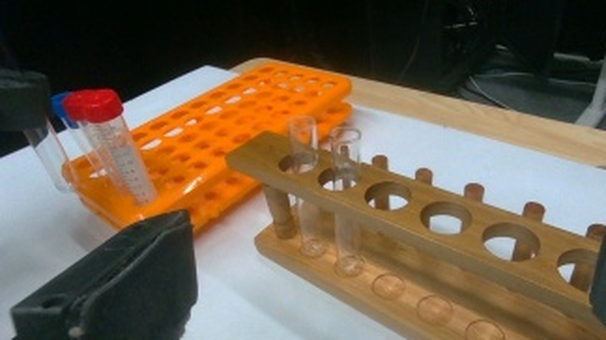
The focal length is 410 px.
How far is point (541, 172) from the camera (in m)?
0.334
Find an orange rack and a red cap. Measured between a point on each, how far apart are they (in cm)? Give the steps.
Orange rack: pixel (184, 141), depth ~ 34.9 cm
Red cap: pixel (90, 105), depth ~ 22.5 cm
Offset across the image ~ 0.2 cm
Depth offset = 34.9 - 22.5 = 12.4 cm
Total distance = sqrt(offset across the image**2 + depth offset**2) = sqrt(0.2**2 + 12.4**2) = 12.4 cm
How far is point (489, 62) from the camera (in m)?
2.028
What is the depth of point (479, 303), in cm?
22.7
